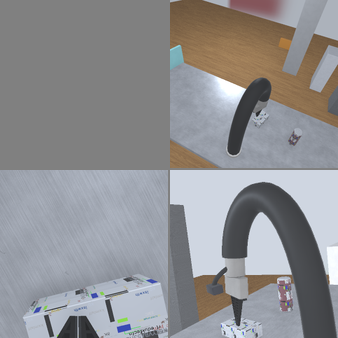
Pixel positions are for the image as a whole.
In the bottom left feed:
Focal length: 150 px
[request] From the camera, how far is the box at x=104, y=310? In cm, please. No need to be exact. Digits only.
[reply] 12
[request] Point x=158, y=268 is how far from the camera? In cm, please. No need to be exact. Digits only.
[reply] 17
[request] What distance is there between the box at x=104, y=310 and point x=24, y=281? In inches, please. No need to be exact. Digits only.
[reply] 4
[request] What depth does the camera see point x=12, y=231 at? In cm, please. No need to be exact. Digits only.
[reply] 15
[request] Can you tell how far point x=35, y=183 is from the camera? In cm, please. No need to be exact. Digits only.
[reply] 15
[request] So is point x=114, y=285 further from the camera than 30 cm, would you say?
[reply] nope
